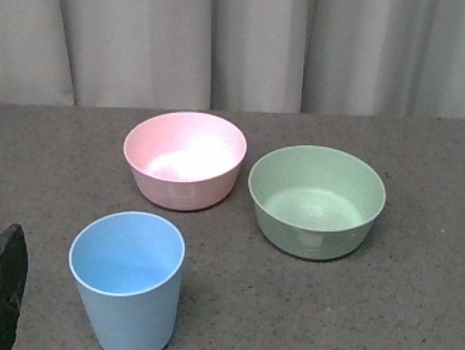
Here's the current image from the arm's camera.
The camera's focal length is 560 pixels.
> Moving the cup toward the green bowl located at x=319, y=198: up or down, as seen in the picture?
Up.
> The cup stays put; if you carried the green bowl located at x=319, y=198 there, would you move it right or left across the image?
Left.
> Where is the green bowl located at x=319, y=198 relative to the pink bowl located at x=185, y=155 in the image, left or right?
Right.
